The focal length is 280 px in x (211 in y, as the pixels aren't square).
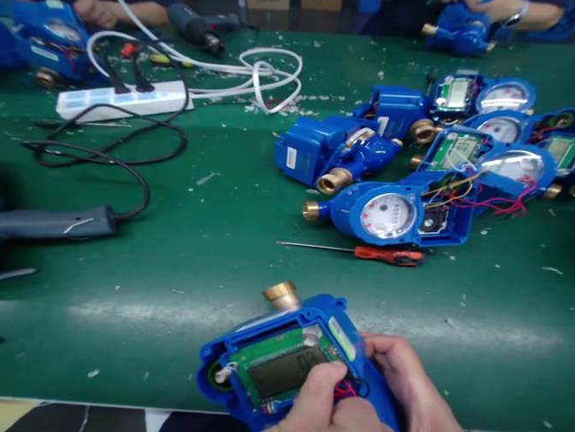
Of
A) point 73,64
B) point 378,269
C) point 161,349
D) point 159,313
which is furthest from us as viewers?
point 73,64

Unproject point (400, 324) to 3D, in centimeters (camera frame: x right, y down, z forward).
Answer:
(12.1, 15.5, 27.9)

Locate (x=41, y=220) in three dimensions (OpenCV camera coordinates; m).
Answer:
(-0.289, 0.009, 0.331)

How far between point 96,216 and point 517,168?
51.8 cm

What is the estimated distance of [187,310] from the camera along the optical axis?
0.950ft

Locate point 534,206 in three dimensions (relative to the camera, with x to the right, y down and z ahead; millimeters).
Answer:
(364, -17, 401)

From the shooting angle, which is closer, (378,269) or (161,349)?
(161,349)

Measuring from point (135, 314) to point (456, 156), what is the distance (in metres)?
0.448

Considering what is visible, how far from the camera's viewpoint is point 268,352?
15.7 centimetres

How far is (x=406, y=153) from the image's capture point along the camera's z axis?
1.529ft

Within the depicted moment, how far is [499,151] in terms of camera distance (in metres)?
0.340

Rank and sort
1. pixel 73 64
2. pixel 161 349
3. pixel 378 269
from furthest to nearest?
pixel 73 64, pixel 378 269, pixel 161 349

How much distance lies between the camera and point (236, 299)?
11.73 inches

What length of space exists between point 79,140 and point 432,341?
655mm

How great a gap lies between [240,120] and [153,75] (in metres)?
0.311

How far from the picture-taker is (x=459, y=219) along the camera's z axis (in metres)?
0.308

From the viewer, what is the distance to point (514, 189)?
0.905 feet

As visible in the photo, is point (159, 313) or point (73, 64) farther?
point (73, 64)

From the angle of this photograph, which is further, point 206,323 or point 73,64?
point 73,64

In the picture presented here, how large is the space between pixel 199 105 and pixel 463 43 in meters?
0.745

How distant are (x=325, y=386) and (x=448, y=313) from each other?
0.777 ft

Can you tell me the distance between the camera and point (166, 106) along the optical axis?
549 millimetres

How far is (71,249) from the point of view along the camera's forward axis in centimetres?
34.9
